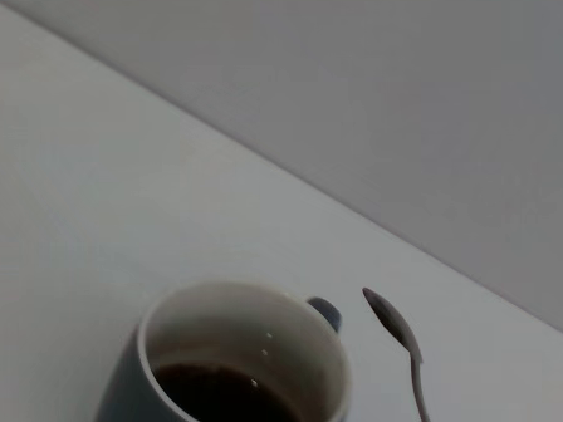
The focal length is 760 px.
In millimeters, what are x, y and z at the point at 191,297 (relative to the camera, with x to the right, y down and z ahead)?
(-35, 33, 294)

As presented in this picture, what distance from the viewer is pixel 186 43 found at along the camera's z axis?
52.8cm

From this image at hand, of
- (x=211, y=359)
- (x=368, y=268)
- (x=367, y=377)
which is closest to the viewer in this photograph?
(x=211, y=359)

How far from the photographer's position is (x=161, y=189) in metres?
0.475

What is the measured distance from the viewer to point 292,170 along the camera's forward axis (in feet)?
1.753

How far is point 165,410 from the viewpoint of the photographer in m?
0.244

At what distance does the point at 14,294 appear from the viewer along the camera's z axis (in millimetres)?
369

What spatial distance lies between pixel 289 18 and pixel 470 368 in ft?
0.769

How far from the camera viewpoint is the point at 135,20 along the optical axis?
0.543 meters

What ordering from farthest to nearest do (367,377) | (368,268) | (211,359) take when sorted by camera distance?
(368,268)
(367,377)
(211,359)

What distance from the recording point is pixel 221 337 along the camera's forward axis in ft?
1.022

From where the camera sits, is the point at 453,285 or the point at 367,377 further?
the point at 453,285

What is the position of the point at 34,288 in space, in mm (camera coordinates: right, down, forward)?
(-122, 38, 376)

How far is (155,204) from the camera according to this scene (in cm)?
46.0

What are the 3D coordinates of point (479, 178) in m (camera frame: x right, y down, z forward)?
(0.119, -0.019, 0.460)

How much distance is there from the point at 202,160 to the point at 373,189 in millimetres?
117

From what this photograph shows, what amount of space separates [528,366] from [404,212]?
12.3cm

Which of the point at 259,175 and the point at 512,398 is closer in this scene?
the point at 512,398

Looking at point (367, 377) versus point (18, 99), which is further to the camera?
point (18, 99)

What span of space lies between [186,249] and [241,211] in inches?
2.32

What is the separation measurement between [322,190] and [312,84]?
7.9 centimetres

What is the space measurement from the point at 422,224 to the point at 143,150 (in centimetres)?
19.0

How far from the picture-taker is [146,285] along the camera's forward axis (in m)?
0.402
